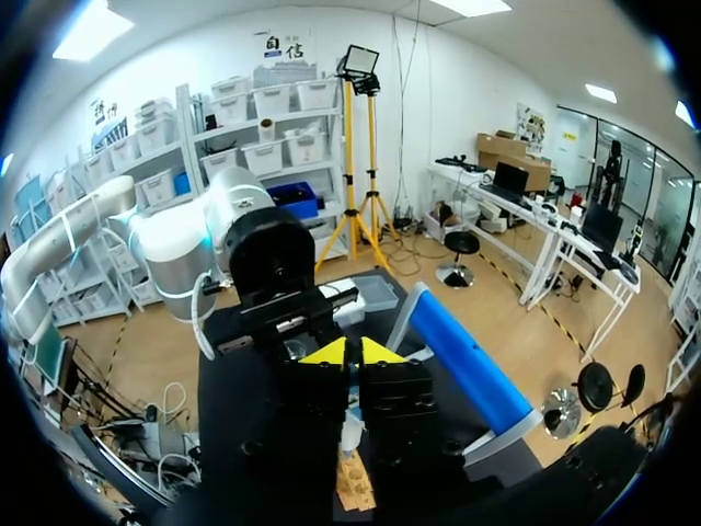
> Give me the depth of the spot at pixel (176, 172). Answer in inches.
61
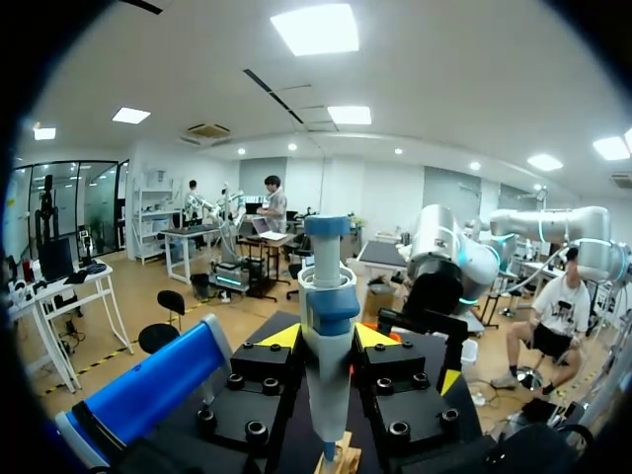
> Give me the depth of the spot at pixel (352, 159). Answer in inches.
193
